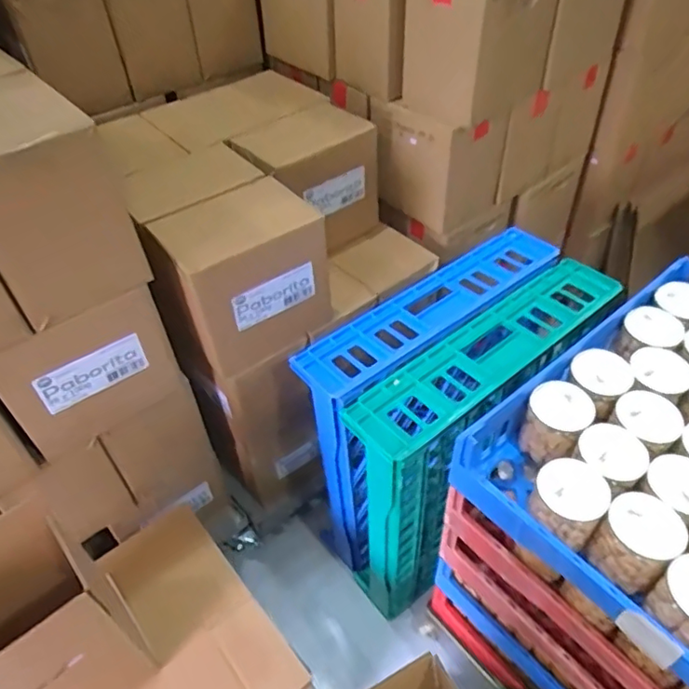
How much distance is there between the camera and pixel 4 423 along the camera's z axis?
3.134ft

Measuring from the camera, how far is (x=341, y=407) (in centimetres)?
104.1

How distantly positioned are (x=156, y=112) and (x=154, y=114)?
0.47 inches

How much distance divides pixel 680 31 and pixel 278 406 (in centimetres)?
149.4

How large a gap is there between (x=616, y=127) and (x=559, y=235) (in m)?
0.362

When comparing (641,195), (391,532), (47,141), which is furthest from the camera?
(641,195)

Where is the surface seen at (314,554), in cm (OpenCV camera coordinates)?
(-8.3, 57.6, 157.7)

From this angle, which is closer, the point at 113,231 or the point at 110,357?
the point at 113,231

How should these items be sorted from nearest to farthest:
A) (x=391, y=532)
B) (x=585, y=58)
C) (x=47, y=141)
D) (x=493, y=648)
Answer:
(x=47, y=141), (x=391, y=532), (x=493, y=648), (x=585, y=58)

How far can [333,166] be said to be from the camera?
1.296m

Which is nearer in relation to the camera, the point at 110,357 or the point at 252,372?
the point at 110,357

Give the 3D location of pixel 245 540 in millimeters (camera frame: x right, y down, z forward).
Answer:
(-262, 517, 1517)

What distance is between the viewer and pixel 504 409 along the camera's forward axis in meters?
0.931

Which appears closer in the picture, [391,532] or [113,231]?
[113,231]

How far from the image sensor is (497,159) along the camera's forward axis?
1446 mm

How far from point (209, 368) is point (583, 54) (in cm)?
119.2

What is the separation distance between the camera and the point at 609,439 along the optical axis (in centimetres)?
88.4

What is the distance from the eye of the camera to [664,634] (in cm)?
73.0

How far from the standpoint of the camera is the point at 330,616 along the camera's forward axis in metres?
1.540

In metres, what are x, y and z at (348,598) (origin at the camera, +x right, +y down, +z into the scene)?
(0.011, 0.682, 1.546)

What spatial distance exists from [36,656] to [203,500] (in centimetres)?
64.2

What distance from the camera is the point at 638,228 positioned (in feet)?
6.380

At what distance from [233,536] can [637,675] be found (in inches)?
39.94
